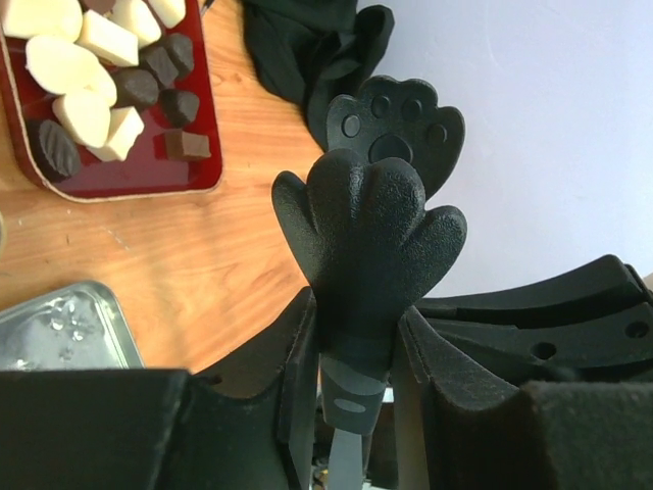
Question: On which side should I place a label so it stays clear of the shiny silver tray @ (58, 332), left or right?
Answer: Right.

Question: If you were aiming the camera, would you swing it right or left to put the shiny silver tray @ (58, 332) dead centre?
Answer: Left.

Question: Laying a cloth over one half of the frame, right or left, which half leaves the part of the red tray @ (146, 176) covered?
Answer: Left.

